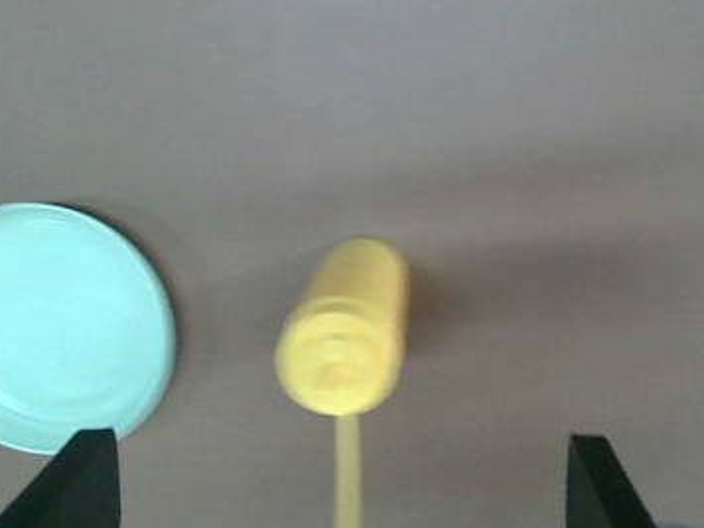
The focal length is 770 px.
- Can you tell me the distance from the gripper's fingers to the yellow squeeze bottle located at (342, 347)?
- 0.253 m
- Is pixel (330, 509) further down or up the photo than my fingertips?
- down
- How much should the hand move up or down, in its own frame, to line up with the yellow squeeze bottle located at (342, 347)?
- 0.064 m down
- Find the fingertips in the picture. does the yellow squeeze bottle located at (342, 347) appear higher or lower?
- higher
